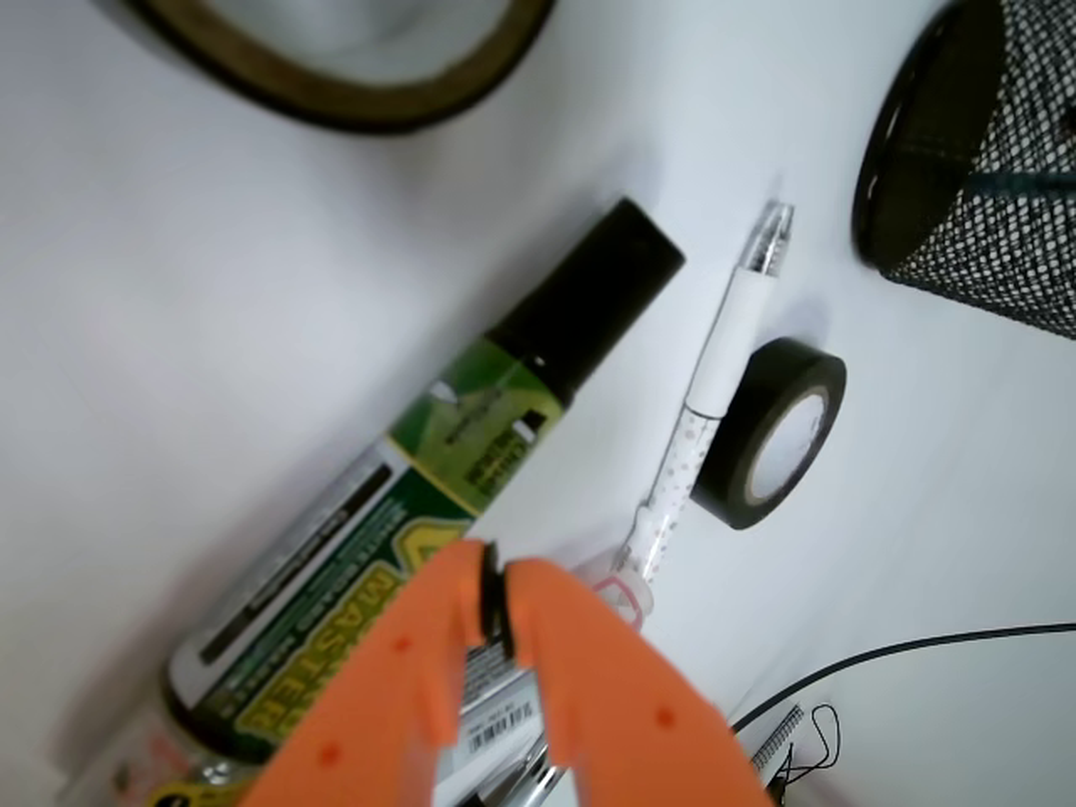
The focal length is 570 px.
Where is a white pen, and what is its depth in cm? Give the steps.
Position in the image: (730, 343)
Edges: (636, 573), (786, 206)
Size in pixels = √((786 - 636)² + (573 - 206)²) = 396 px
True size ≈ 10.7 cm
Distance = focal length × true size / size in pixels = 570 × 10.7 / 396 = 15.4 cm
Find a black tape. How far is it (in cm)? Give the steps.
Position in the image: (794, 379)
Edges: (730, 524), (812, 349)
Size in pixels = √((812 - 730)² + (524 - 349)²) = 193 px
True size ≈ 5.9 cm
Distance = focal length × true size / size in pixels = 570 × 5.9 / 193 = 17.4 cm
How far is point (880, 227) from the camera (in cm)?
16.9
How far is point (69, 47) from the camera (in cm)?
5.2
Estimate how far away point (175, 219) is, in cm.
6.3
